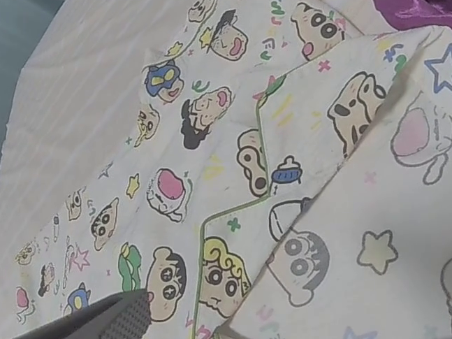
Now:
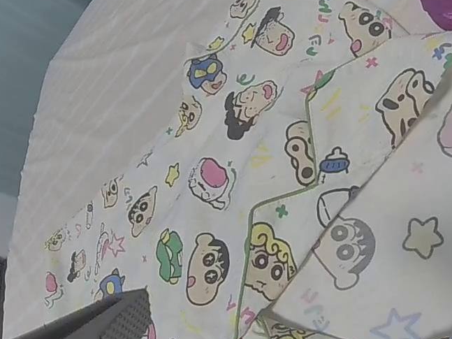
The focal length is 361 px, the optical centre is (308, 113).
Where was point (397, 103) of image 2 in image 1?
[348, 108]
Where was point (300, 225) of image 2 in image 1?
[253, 239]
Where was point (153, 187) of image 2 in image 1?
[115, 199]
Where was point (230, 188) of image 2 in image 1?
[186, 200]
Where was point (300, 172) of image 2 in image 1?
[254, 183]
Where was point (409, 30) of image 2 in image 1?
[362, 31]
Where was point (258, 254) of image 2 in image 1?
[212, 269]
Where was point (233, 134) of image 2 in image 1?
[189, 143]
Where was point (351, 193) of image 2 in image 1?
[303, 205]
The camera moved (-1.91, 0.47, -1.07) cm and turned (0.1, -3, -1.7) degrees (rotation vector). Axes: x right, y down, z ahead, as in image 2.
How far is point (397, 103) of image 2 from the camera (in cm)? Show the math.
Match in image 1: (348, 108)
Lens distortion: small
Without the rotation = (348, 108) rotated by (-0.1, 3, 1.7) degrees = (367, 110)
Parallax in x = 367 - 397 = -30 px
Pixels from centre = 367 - 308 = 59 px
Depth = (focal length × move right - pixels from centre × move ahead) / parallax = (361 × (-1.91) - 59 × (-1.07)) / (-30) = (-689.51 - (-63.13)) / (-30) = -626.38 / (-30) = 20.9 cm
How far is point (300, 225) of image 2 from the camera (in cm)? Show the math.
Match in image 1: (253, 239)
Lens distortion: too large to triangulate
Depth ≈ 21.7 cm
